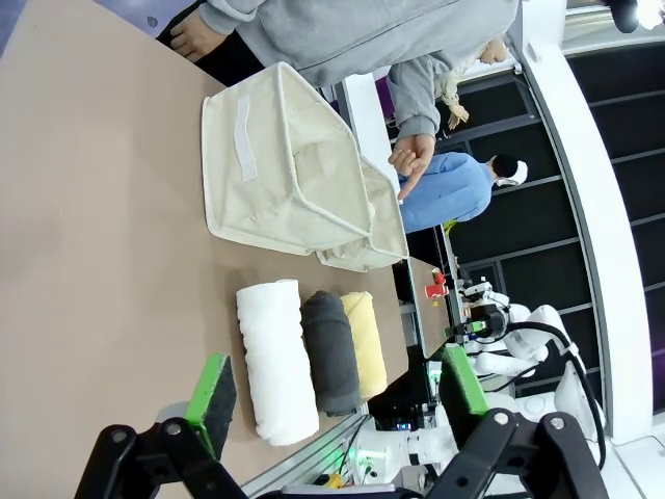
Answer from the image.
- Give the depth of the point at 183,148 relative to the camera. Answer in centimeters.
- approx. 45.1 cm
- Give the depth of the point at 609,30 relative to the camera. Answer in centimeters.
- approx. 322.2 cm
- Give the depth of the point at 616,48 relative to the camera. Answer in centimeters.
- approx. 335.5 cm
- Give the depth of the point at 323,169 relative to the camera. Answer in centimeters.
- approx. 71.5 cm
